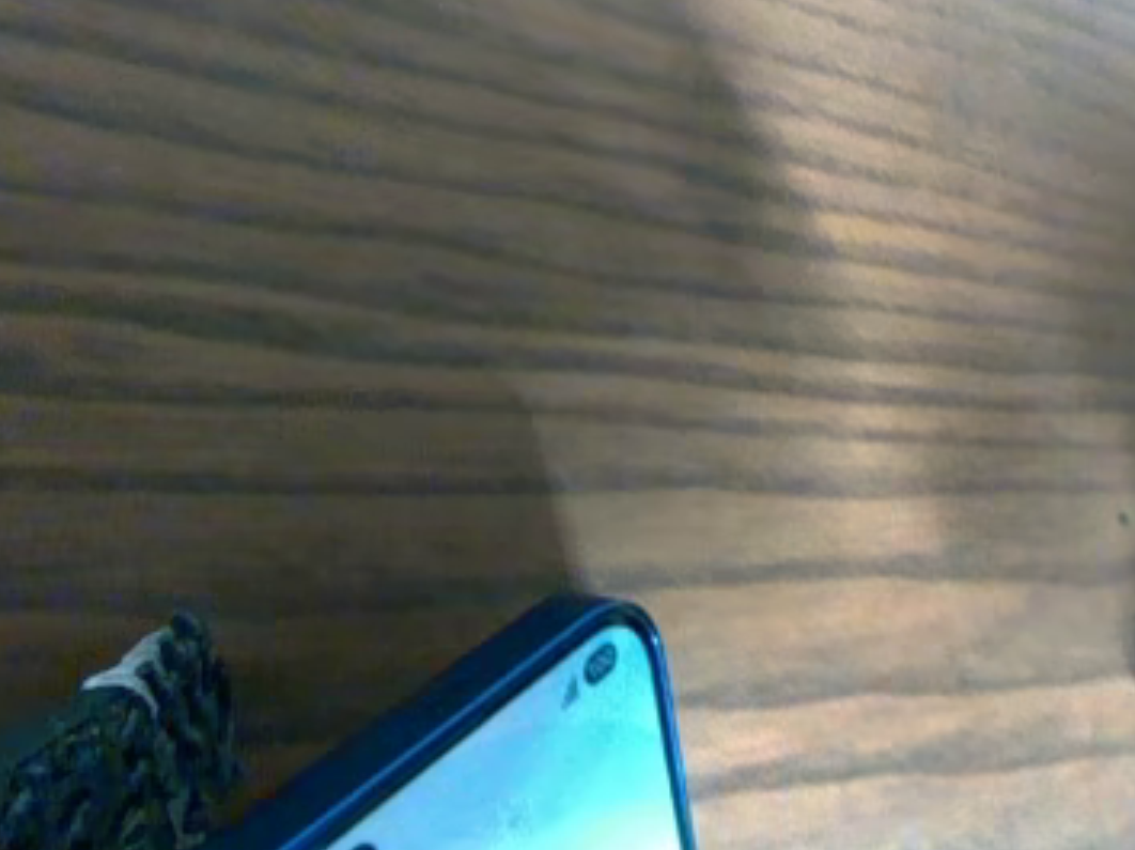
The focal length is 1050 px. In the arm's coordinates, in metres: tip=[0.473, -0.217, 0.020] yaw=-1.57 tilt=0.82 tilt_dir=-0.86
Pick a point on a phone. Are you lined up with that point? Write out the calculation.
Phone: at (498, 813)
Spot straight below the gripper: (593, 684)
Gap right in the picture ≈ -0.012 m
Gap up in the picture ≈ -0.010 m
Picture right, in the arm's axes = (cos(yaw), sin(yaw)) = (cos(-1.57), sin(-1.57)) = (0.001, -1.000)
Picture up, in the arm's axes = (-sin(yaw), cos(yaw)) = (1.000, 0.001)
Move = gap right × picture right + gap up × picture up = -0.012 × (0.001, -1.000) + (-0.010) × (1.000, 0.001) = (-0.010, 0.012) m
Target = tip + move = (0.473, -0.217) + (-0.010, 0.012) = (0.463, -0.205) m
Distance to move = √((-0.010)² + 0.012²) = 0.016 m
Lined up (within 0.02 m)? 0.016 < 0.02, so yes
